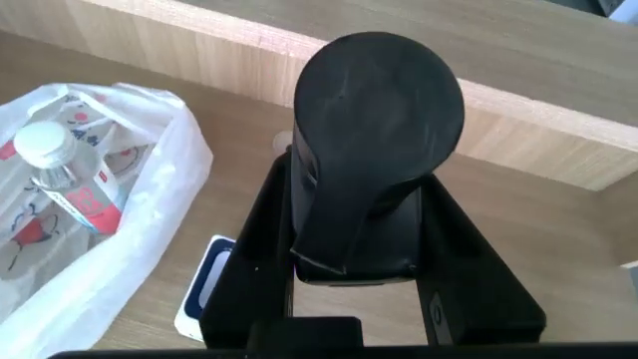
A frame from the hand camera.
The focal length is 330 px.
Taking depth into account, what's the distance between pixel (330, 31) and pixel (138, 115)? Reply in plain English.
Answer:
My estimate is 28.7 cm.
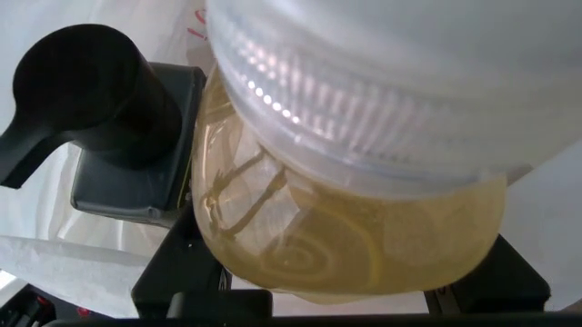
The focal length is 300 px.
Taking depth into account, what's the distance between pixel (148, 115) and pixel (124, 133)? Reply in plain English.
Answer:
My estimate is 0.8 cm.
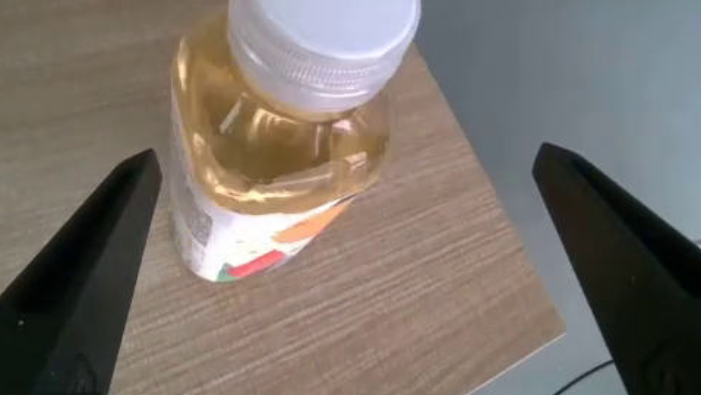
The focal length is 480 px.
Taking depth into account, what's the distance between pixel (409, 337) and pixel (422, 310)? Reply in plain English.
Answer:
My estimate is 1.8 cm.
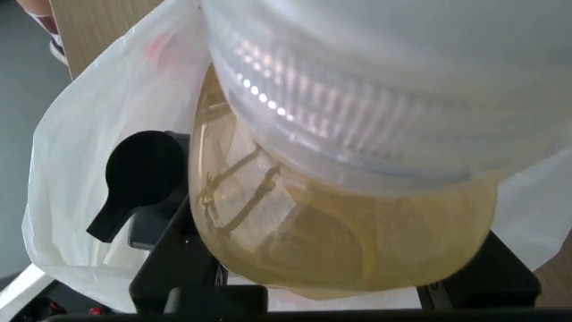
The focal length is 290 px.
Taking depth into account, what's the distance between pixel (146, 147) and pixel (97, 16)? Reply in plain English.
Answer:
My estimate is 19.9 cm.
